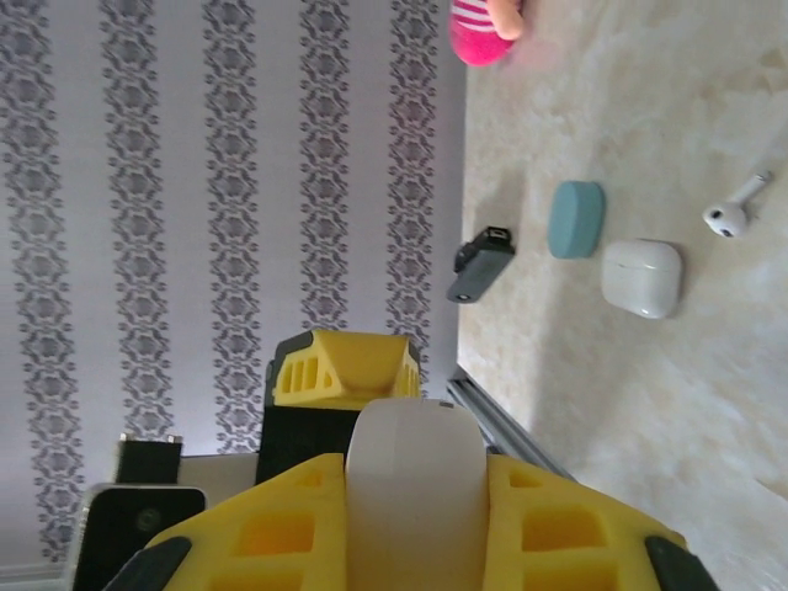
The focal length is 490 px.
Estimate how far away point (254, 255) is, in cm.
73.4
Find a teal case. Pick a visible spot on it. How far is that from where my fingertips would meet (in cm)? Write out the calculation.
Where the fingertips would meet: at (397, 483), depth ≈ 9.3 cm
Teal case: at (575, 219), depth ≈ 34.8 cm
Ahead = object depth − fingertip depth = 34.8 − 9.3 = 25.5 cm
Right of the fingertips ≈ 13.0 cm
Down from the fingertips ≈ -9.4 cm
Straight-line distance = √(ahead² + right² + down²) = √(25.5² + 13.0² + (-9.4)²) = 30.1 cm
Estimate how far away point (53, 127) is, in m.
0.665
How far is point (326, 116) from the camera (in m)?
0.722
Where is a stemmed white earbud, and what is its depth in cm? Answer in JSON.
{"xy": [735, 212], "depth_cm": 22.6}
